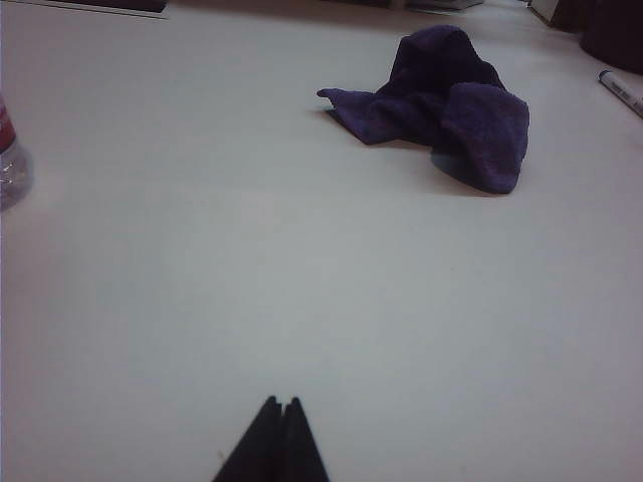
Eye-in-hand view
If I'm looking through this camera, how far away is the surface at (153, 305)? It's roughly 24.4cm from the lens.
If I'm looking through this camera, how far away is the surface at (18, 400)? It's roughly 19.8cm from the lens.
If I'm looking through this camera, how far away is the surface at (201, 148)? It's roughly 36.0cm from the lens.
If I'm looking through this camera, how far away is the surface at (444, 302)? It's roughly 27.1cm from the lens.
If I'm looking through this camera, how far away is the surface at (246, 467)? It's roughly 7.7cm from the lens.
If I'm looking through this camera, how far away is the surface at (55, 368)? It's roughly 21.2cm from the lens.
